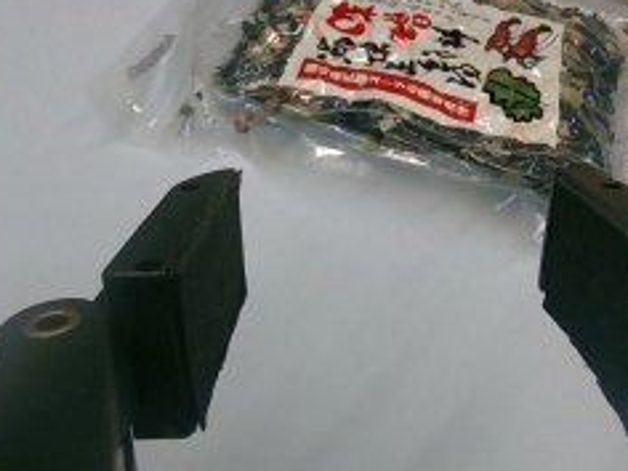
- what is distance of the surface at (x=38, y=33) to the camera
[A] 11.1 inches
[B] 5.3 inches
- A
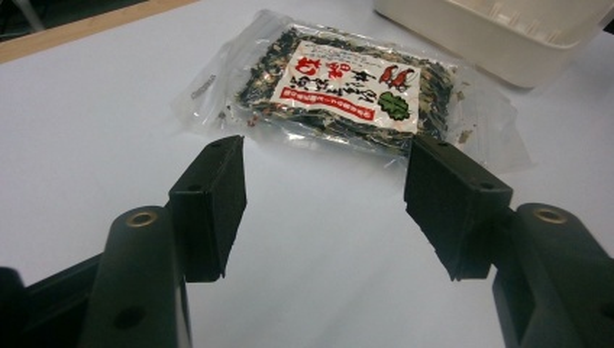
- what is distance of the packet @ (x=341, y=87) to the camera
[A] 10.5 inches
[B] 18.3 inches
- A
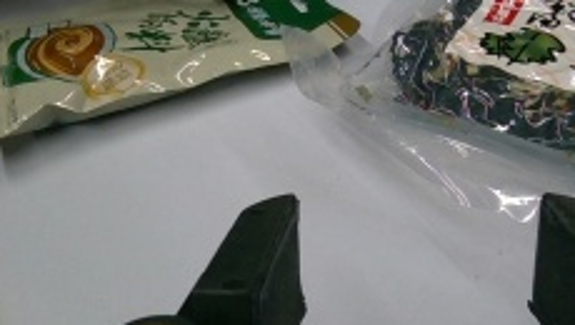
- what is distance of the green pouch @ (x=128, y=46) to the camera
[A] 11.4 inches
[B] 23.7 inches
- A
